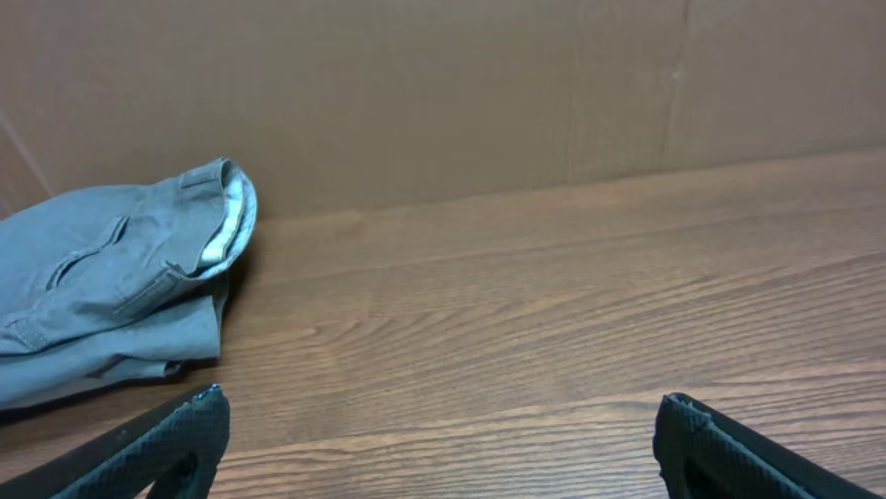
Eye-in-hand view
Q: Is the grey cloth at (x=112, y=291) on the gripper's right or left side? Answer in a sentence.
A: Relative to the end effector, the grey cloth falls on the left.
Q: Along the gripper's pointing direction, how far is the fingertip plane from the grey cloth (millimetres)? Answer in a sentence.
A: Looking down the gripper's axis, the fingertips are behind the grey cloth by 210 mm.
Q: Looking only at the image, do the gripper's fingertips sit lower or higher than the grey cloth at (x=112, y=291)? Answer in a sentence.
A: In the image, the gripper's fingertips appear lower than the grey cloth at (x=112, y=291).
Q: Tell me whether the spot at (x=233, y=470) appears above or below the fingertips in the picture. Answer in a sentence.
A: In the picture, the spot at (x=233, y=470) is below the fingertips.
